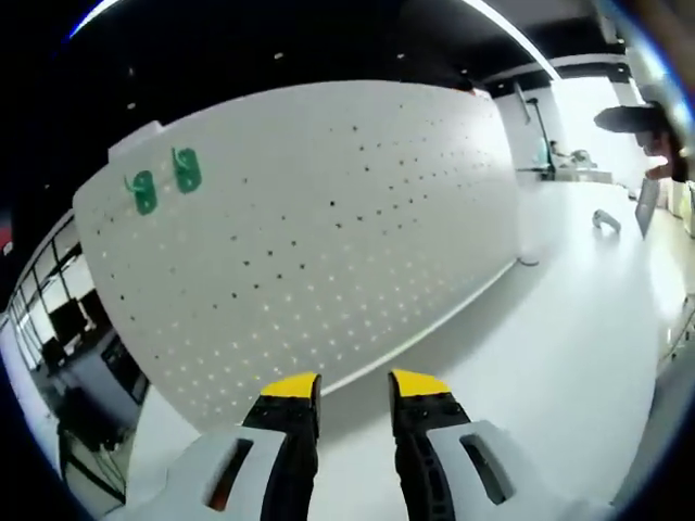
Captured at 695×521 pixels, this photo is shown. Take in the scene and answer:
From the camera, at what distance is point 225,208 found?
191mm

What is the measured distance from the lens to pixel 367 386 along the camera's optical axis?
0.27 metres

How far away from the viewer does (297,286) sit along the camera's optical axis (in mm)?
237

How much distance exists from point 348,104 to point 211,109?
15.0cm

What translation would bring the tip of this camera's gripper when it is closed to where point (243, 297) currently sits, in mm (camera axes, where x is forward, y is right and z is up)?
(90, -105, 17)

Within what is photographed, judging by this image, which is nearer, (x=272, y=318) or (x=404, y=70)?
(x=272, y=318)

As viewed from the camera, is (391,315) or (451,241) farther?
(451,241)

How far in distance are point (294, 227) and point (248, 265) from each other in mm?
60

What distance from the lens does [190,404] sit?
0.658 ft

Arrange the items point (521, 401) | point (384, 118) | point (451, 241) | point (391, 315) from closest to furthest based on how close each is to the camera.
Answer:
point (521, 401), point (384, 118), point (391, 315), point (451, 241)

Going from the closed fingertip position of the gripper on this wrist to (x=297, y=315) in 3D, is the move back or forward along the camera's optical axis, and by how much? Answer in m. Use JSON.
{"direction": "forward", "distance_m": 0.119}

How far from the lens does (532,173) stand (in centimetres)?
137.8

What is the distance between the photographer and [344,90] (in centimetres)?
21.1

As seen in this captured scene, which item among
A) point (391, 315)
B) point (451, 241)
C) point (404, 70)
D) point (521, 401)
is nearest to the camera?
point (521, 401)

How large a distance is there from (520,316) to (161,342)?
1.594 feet

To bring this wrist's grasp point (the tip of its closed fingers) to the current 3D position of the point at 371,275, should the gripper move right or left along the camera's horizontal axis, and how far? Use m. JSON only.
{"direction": "right", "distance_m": 0.028}

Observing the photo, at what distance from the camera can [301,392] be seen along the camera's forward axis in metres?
0.09

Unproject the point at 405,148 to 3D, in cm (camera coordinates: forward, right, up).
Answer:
(25.8, 6.9, 14.6)

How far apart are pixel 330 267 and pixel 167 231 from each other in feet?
0.58

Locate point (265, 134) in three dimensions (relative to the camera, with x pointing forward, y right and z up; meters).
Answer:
(0.191, -0.084, 0.129)

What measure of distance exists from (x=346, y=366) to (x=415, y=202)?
0.23 meters

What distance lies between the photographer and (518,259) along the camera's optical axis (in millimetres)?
431

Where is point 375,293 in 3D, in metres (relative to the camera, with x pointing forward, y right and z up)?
(0.280, 0.030, -0.035)

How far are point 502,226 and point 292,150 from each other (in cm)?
40.2

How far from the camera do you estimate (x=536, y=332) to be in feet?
0.79

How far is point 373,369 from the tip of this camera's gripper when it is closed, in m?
0.20

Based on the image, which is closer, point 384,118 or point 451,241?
point 384,118
